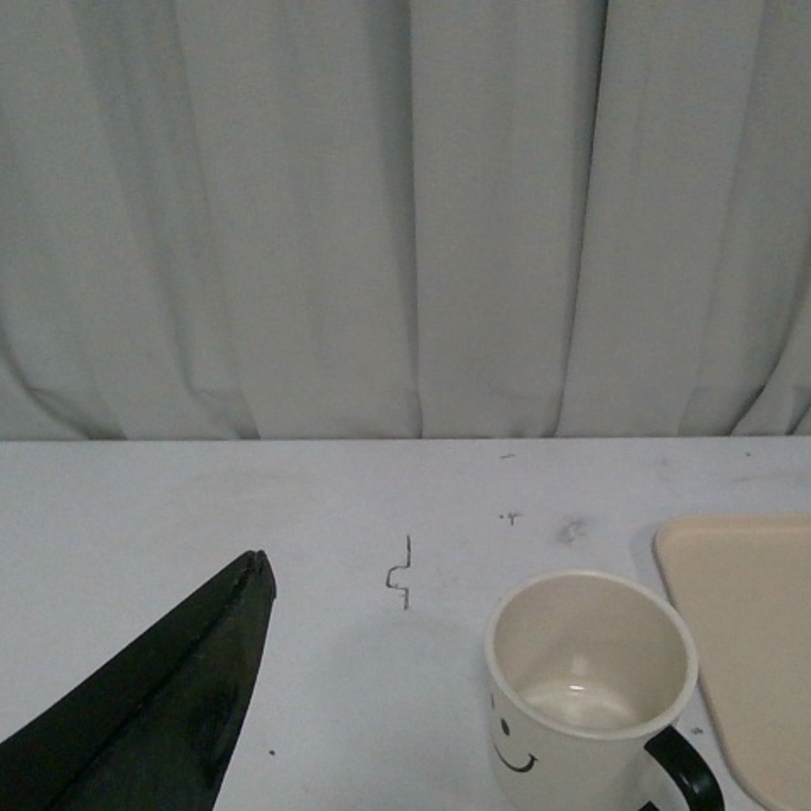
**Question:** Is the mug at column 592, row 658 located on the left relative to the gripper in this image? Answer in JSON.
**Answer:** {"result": false}

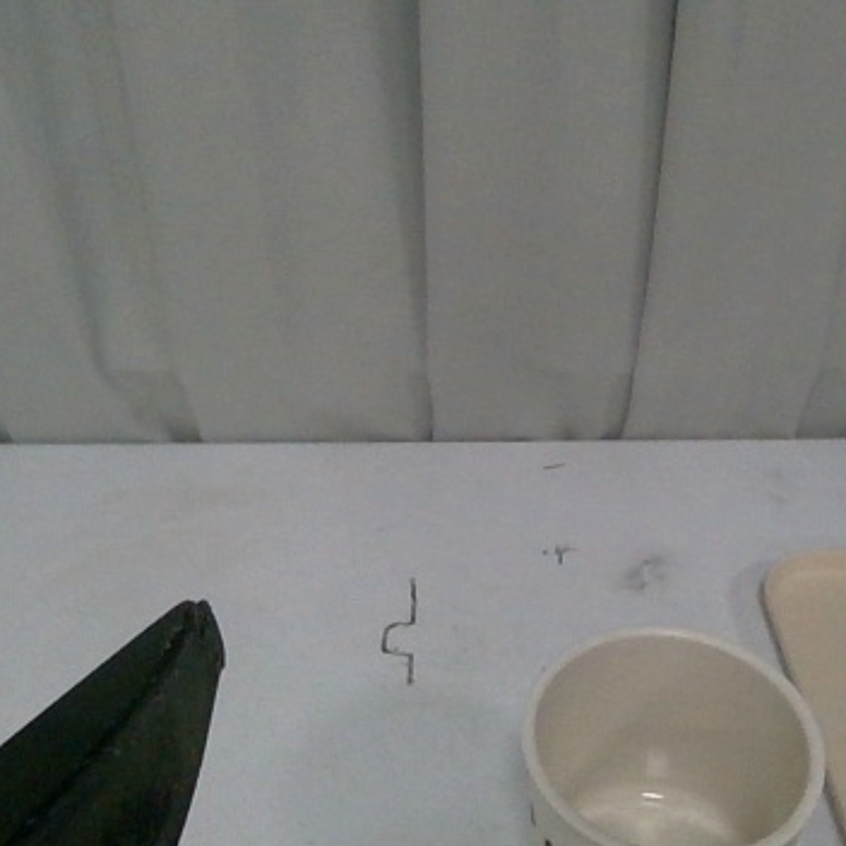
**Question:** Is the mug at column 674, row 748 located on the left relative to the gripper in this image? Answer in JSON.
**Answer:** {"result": false}

